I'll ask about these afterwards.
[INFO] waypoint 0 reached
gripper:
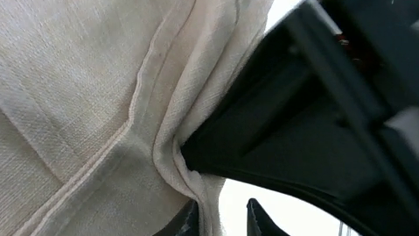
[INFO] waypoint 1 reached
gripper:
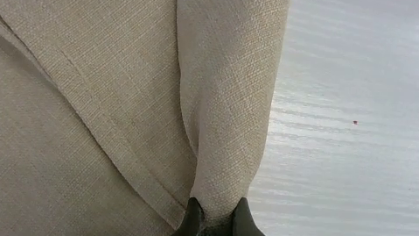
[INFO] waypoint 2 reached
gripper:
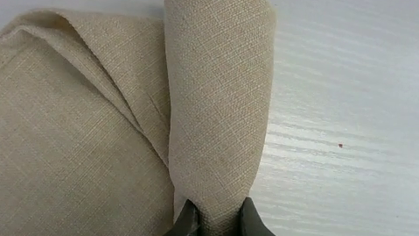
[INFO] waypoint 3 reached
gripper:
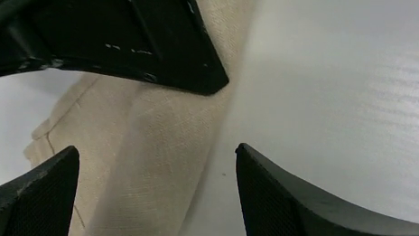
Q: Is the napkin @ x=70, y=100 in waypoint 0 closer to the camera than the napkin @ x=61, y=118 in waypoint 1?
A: yes
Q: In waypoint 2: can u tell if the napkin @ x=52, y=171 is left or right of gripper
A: left
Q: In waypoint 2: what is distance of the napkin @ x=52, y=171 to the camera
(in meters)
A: 0.152 metres
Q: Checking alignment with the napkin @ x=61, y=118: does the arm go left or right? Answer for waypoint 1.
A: left
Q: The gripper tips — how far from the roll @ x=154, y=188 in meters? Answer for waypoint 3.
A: 0.023 metres
